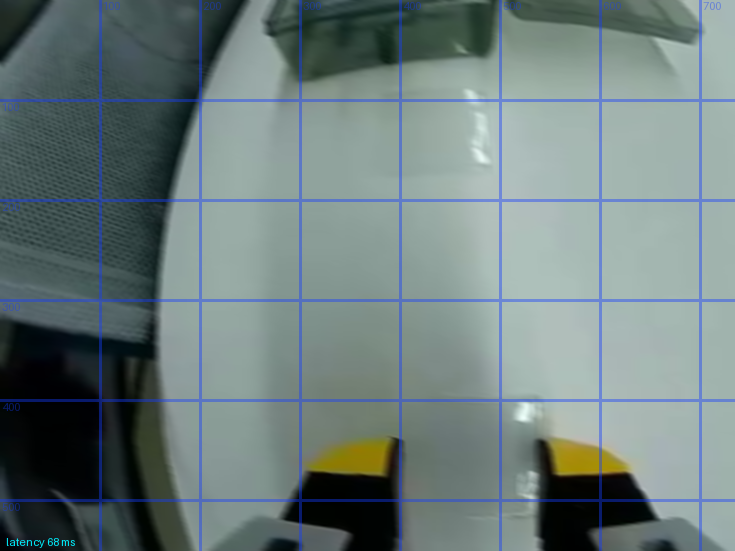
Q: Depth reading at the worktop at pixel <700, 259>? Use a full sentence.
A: The camera's distance to the worktop at pixel <700, 259> comes out to 10.5 centimeters.
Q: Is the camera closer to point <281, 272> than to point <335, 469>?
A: No
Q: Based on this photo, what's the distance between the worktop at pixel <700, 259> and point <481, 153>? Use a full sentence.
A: The Euclidean distance from the worktop at pixel <700, 259> to point <481, 153> measures 11.3 centimeters.
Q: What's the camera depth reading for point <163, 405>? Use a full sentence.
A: The camera is separated from point <163, 405> by 15.4 centimeters.
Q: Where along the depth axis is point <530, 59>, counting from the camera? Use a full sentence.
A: Point <530, 59> appears at a camera distance of 15.3 centimeters.
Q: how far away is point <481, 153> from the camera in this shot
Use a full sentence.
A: The camera's distance to point <481, 153> comes out to 14.3 centimeters.
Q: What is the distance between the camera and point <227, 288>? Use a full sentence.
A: The camera is separated from point <227, 288> by 15.8 centimeters.
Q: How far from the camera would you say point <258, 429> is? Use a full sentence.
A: Relative to the camera, point <258, 429> sits at a depth of 13.7 centimeters.
